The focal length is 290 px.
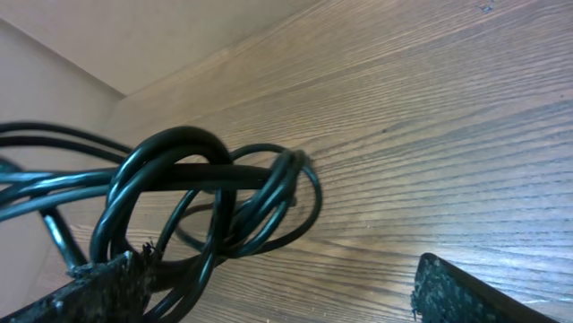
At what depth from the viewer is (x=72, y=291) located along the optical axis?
0.063 m

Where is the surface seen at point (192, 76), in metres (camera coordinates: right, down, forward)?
(-0.201, -0.181, 0.635)

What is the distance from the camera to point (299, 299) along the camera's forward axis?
0.282 metres

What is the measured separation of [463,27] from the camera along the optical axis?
0.295 metres

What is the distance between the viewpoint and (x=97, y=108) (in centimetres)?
84.4

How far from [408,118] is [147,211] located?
45.5 centimetres

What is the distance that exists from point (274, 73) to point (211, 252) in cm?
37.7

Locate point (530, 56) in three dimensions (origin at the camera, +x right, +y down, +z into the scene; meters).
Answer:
(0.210, -0.089, 0.247)

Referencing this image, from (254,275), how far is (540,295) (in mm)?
245

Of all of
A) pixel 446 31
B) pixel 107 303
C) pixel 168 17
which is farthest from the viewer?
pixel 168 17

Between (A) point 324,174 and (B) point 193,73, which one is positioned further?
(B) point 193,73

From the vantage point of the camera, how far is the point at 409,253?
241 millimetres

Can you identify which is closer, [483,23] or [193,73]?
[483,23]

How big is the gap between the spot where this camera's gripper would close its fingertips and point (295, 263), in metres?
0.218

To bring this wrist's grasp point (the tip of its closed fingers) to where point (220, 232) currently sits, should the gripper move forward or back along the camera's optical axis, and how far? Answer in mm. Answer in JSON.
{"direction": "forward", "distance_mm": 30}

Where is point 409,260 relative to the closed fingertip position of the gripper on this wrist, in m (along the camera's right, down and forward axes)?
(0.103, 0.048, 0.144)

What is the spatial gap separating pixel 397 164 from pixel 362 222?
0.064m

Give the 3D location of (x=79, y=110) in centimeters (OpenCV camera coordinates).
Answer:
(-57.4, -13.7, 80.9)

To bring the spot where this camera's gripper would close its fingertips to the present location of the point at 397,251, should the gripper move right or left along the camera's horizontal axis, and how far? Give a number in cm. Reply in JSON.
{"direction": "right", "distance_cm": 9.7}

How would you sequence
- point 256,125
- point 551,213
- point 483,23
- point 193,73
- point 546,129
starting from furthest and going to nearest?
1. point 193,73
2. point 256,125
3. point 483,23
4. point 546,129
5. point 551,213

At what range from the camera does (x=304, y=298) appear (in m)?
0.279

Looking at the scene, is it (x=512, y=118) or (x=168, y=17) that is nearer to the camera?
(x=512, y=118)

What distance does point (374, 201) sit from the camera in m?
0.277

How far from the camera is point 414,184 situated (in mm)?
262

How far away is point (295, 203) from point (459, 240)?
0.162 meters

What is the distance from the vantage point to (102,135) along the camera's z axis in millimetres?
841

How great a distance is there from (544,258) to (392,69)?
22.0 cm
